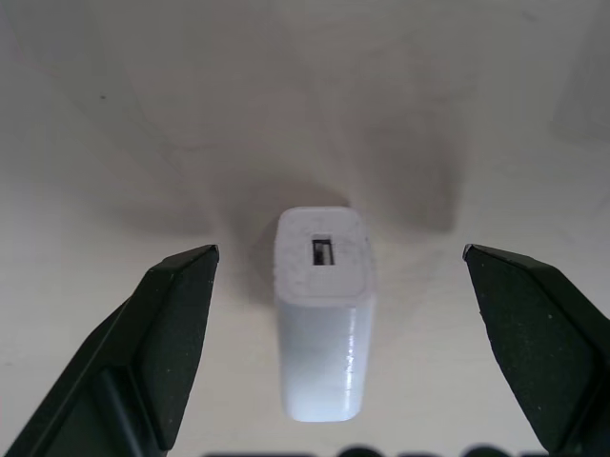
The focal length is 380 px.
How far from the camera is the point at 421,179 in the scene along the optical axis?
101mm

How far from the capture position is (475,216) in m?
0.108

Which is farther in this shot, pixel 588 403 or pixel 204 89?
pixel 204 89

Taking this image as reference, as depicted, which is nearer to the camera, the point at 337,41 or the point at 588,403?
the point at 588,403

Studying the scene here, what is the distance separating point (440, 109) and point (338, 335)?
5.9 cm

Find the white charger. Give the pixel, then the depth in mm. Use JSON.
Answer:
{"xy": [322, 309], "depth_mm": 82}

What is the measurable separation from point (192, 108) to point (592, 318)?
0.092 metres

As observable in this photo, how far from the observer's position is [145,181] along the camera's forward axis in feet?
0.333

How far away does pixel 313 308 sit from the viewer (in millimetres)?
82

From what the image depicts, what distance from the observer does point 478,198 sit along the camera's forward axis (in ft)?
0.342

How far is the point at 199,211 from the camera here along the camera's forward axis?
10.7 centimetres

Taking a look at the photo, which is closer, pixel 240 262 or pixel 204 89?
pixel 204 89

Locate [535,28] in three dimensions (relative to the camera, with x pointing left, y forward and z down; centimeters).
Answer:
(-4.9, 8.0, -4.4)

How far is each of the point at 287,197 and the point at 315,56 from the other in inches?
1.47

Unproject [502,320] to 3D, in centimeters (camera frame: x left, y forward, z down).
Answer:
(-4.4, 8.4, 2.0)

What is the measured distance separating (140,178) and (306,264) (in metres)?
0.051

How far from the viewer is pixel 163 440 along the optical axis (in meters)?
0.066

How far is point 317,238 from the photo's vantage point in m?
0.093
